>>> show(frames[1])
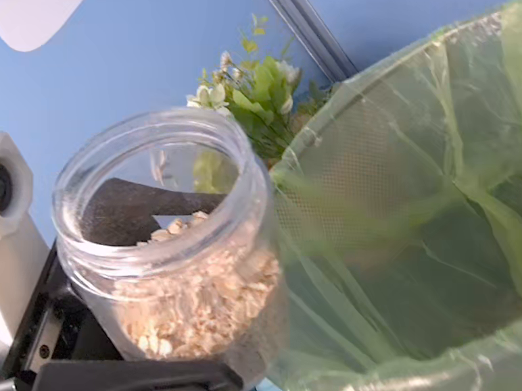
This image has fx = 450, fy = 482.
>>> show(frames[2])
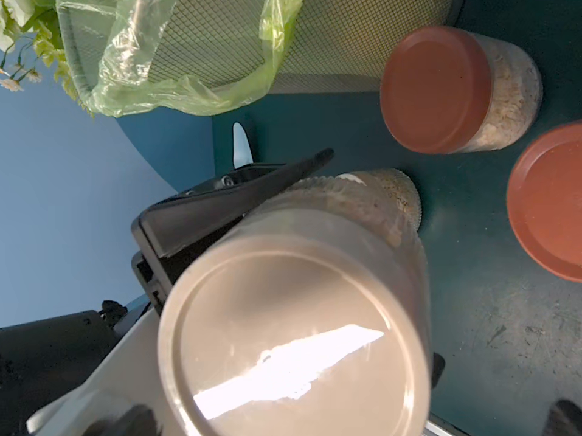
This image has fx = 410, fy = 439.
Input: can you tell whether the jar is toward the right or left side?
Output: right
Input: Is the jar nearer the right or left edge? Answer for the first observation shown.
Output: left
